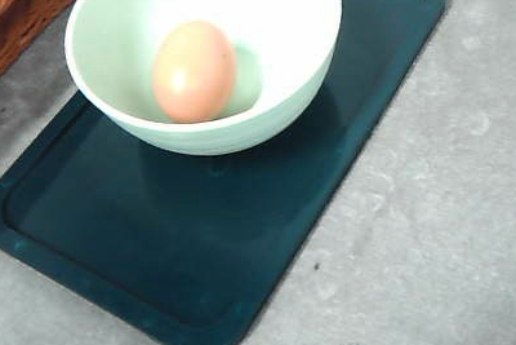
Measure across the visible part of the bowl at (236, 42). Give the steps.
Actual size ≈ 13.0 cm
Edges: (76, 2), (328, 65)
Apparent size = √((328 - 76)² + (65 - 2)²) = 260 px
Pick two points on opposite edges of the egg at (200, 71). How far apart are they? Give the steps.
Actual size ≈ 4.1 cm
Edges: (152, 71), (235, 71)
Apparent size = 235 - 152 = 83 px
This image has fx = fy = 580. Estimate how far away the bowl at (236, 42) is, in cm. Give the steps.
Distance = focal length × actual size / apparent size = 580 × 13.0 / 260 = 29.0 cm
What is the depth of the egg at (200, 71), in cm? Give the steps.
Distance = focal length × actual size / apparent size = 580 × 4.1 / 83 = 28.7 cm
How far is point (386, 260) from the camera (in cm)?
28.2
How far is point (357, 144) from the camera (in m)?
0.306
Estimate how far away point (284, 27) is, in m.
0.319
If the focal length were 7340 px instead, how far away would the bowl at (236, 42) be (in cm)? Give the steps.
Distance = focal length × actual size / apparent size = 7340 × 13.0 / 260 = 367.0 cm
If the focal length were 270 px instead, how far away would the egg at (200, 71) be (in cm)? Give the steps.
Distance = focal length × actual size / apparent size = 270 × 4.1 / 83 = 13.3 cm
